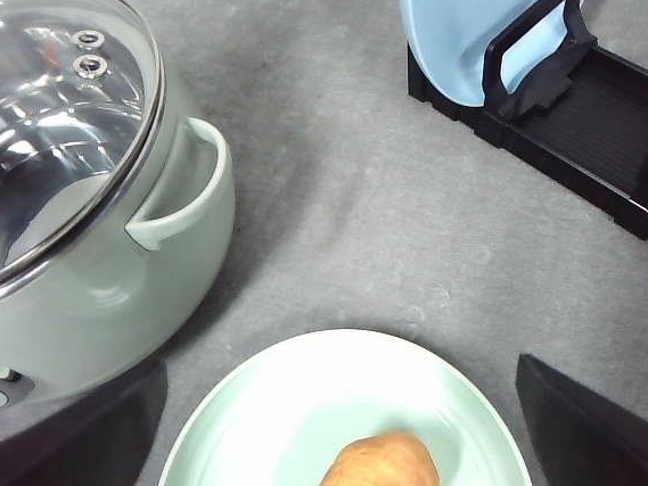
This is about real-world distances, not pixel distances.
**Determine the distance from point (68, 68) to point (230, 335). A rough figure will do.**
Roughly 21 cm.

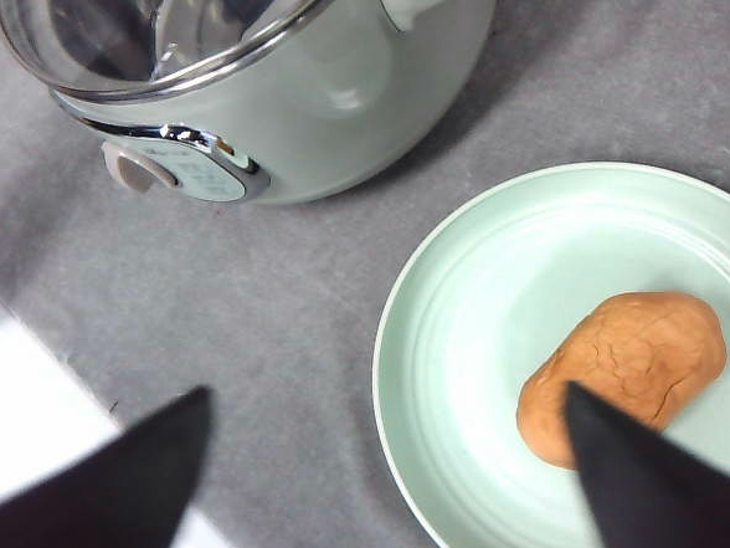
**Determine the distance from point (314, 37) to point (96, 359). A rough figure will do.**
Roughly 28 cm.

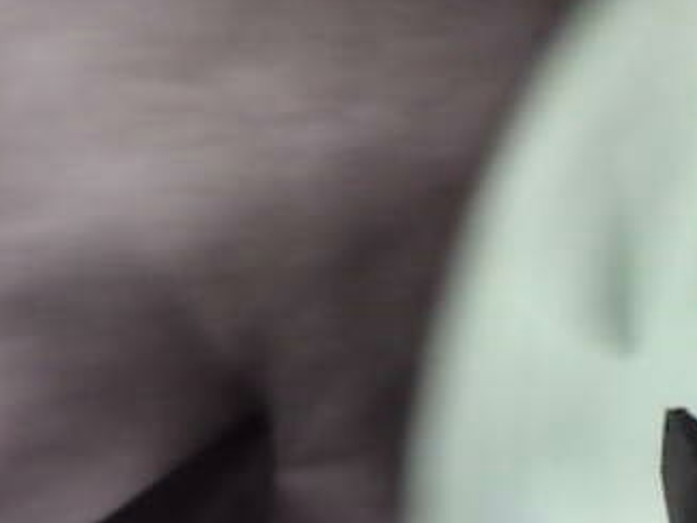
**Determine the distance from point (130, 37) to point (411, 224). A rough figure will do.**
Roughly 4 cm.

